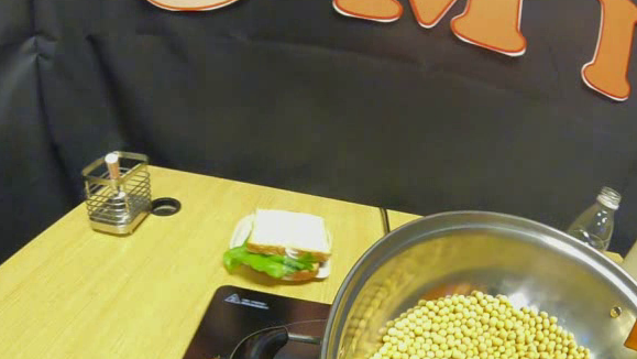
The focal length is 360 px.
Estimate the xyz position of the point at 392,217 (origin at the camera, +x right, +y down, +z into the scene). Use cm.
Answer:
(13.7, 7.7, 63.6)

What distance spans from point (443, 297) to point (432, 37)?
468 mm

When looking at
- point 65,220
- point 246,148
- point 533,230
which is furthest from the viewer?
point 246,148

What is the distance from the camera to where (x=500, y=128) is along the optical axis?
1.872 feet

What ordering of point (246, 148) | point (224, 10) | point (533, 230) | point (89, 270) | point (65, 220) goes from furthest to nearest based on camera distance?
point (246, 148) → point (224, 10) → point (65, 220) → point (89, 270) → point (533, 230)

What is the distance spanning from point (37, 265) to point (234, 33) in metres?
0.530

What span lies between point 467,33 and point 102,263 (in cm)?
68.1

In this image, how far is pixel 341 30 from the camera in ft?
1.784

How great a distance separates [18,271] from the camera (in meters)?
0.314

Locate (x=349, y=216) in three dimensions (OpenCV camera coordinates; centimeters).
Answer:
(5.5, 7.3, 61.7)

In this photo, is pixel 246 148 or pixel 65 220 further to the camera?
pixel 246 148

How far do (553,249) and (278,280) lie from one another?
1.065ft

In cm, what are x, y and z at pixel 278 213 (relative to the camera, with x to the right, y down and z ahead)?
(-5.9, 5.7, 52.4)

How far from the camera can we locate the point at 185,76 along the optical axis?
0.612m

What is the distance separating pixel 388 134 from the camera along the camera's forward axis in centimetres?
60.7

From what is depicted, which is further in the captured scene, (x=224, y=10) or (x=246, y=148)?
(x=246, y=148)

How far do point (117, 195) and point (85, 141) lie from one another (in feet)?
1.220

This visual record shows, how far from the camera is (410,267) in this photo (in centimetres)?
24.3

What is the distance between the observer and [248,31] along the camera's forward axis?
564 millimetres

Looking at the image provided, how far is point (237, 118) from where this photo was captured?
24.96 inches

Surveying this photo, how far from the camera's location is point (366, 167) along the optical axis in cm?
63.8

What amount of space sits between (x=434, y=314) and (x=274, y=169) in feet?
1.566
